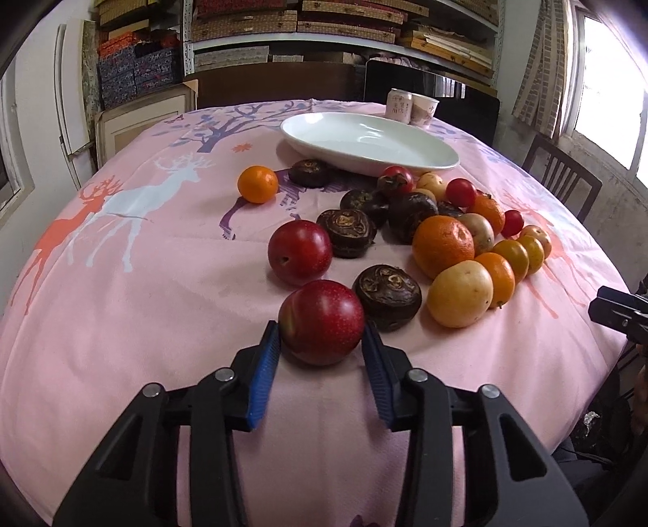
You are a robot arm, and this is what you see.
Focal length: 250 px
How much depth separates the spot at pixel (460, 440) from the spot at pixel (512, 125)?

about 102.1 cm

How much depth separates the spot at pixel (192, 307) from the spot at pixel (258, 257)?

about 3.9 cm

How much depth separates the spot at pixel (253, 432) from the spot at pixel (123, 211)?

about 11.4 cm

distance from camera to the spot at pixel (354, 450)?

about 8.1 cm

Estimate the true distance between the spot at pixel (354, 450) and the spot at pixel (123, 211).

about 28.8 cm

How far would I have to move to get from the spot at pixel (192, 307) to the spot at pixel (512, 125) in a straight line?

about 194.9 cm

